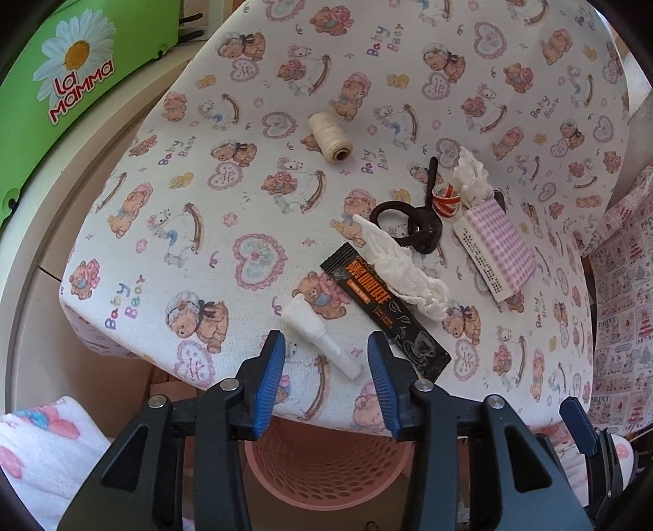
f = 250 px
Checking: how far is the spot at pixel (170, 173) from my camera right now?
15.6 cm
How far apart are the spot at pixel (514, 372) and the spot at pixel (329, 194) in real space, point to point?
20.0 cm
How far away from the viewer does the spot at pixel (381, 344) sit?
10.2 cm
